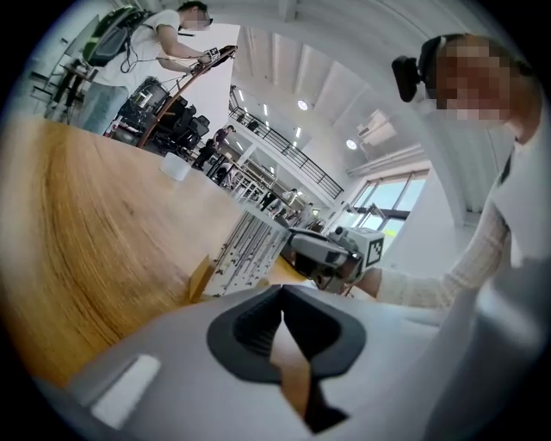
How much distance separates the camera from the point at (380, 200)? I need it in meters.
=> About 3.91 m.
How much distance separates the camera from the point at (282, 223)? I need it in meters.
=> About 0.62 m.
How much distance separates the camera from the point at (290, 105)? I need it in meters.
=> About 4.40 m.
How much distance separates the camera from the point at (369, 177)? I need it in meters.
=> About 4.87 m.
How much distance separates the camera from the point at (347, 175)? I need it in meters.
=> About 5.66 m.
